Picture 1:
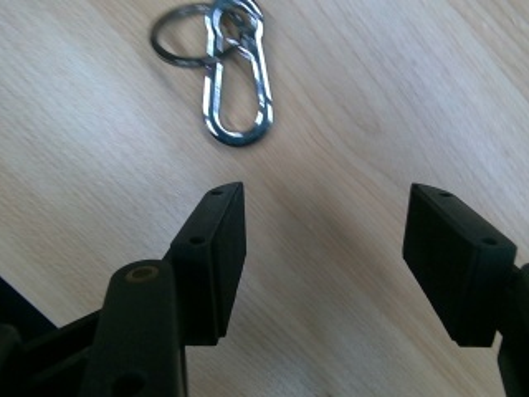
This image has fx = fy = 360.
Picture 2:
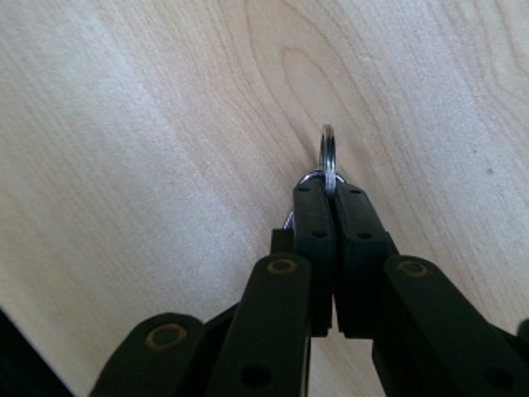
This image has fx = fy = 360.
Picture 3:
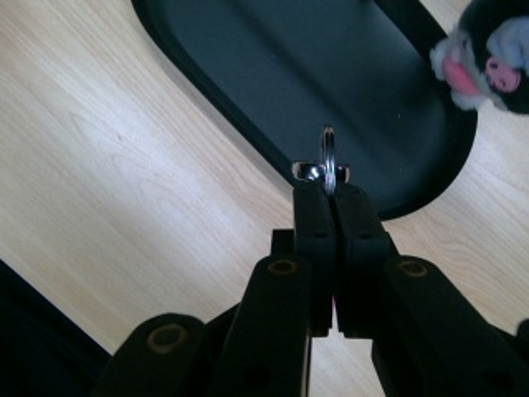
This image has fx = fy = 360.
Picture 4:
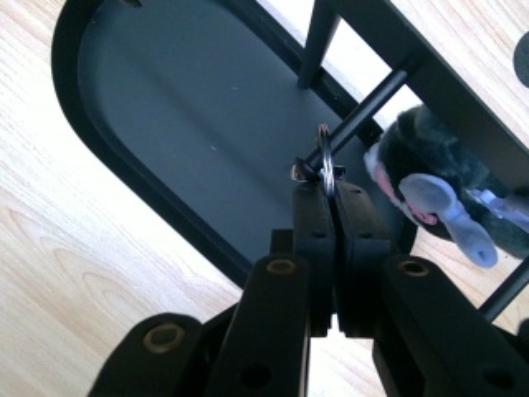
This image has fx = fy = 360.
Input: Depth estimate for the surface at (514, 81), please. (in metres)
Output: 0.262 meters
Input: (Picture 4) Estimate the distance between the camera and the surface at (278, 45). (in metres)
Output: 0.267 meters
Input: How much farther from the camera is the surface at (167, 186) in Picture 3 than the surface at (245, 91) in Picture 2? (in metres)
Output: 0.191 meters
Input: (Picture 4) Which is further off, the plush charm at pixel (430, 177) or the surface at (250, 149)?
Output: The surface at (250, 149)
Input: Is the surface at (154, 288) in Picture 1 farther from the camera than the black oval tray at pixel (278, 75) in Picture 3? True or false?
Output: False
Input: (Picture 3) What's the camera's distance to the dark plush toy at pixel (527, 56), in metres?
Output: 0.143 meters
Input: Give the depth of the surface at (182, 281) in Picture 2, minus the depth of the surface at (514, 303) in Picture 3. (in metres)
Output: -0.166 meters
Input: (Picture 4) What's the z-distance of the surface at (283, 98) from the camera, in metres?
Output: 0.273 meters
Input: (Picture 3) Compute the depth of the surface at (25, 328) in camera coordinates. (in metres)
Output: 0.360 meters
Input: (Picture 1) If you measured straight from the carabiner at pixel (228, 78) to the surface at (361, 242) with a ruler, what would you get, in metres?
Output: 0.074 meters
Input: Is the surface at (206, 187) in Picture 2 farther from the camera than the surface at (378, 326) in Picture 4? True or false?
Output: True
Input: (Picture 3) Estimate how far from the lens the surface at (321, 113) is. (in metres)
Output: 0.286 meters
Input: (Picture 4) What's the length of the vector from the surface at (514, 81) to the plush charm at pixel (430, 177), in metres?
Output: 0.193 meters
